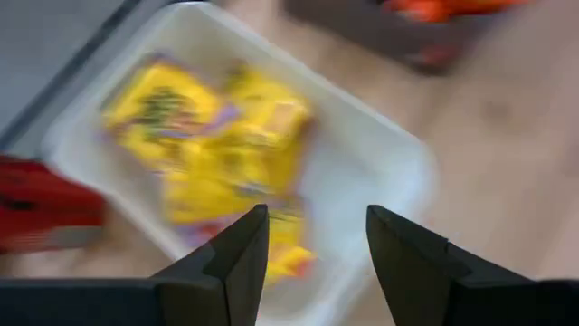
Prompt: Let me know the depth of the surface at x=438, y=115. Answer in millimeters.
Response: 235 mm

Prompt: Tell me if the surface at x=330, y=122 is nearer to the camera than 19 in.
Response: yes

